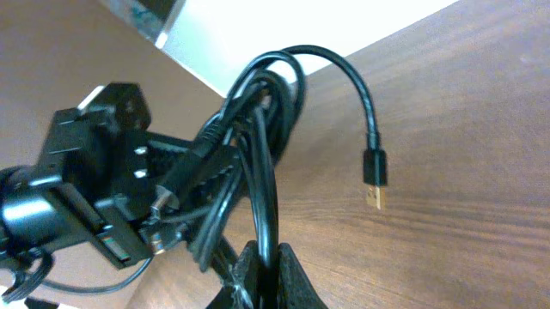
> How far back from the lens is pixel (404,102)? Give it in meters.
0.432 m
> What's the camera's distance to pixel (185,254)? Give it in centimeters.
72.8 cm
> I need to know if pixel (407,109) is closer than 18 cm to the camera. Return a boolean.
false
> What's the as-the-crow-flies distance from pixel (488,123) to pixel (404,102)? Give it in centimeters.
13.5 cm
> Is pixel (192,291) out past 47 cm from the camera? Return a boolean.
true
